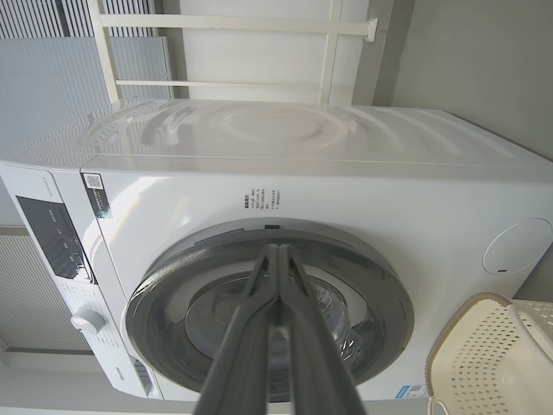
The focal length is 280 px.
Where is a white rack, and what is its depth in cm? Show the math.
Position in the image: (333, 27)
Endpoints: (98, 51), (335, 51)
Apparent size = 335 − 98 = 237 px
Real size ≈ 76.8 cm
Depth = focal length × real size / apparent size = 280 × 76.8 / 237 = 90.7 cm
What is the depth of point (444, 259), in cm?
39.6
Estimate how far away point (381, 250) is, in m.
0.390
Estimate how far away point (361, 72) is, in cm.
98.8
